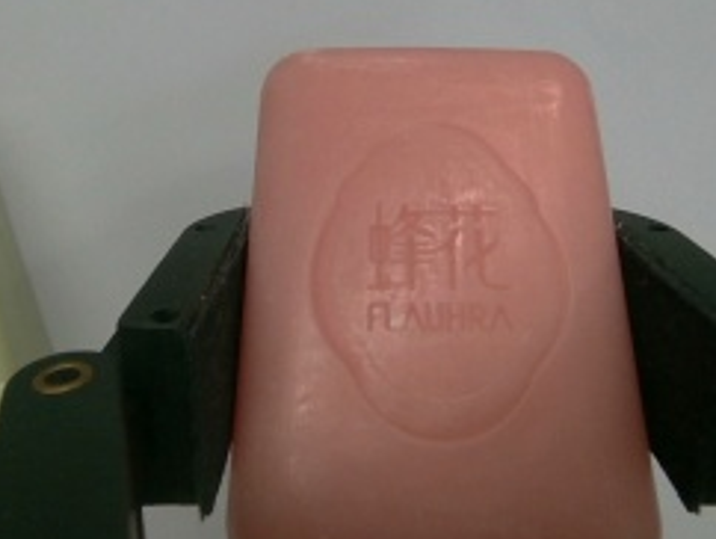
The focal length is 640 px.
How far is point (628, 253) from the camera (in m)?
0.080
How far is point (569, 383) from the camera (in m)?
0.071
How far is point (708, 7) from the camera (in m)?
0.245
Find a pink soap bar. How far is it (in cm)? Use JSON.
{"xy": [439, 439], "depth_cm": 6.8}
